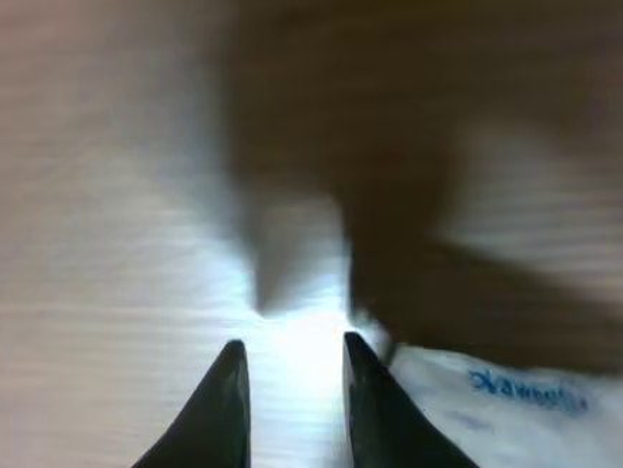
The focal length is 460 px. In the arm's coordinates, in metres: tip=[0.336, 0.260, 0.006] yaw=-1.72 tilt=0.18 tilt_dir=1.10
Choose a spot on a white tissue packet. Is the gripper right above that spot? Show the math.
White tissue packet: pixel (529, 418)
Spot straight below the gripper: (293, 332)
Gap right in the picture: about 0.056 m
Gap up in the picture: about -0.019 m
Picture right, in the arm's axes = (cos(yaw), sin(yaw)) = (cos(-1.72), sin(-1.72)) = (-0.149, -0.989)
Picture up, in the arm's axes = (-sin(yaw), cos(yaw)) = (0.989, -0.149)
Move = gap right * picture right + gap up * picture up = 0.056 * (-0.149, -0.989) + (-0.019) * (0.989, -0.149) = (-0.027, -0.053) m
New position = tip + move = (0.336, 0.260) + (-0.027, -0.053) = (0.309, 0.207) m
Distance to move = sqrt((-0.027)^2 + (-0.053)^2) = 0.059 m
Lined up (within 0.02 m)? 0.059 >= 0.02, so no
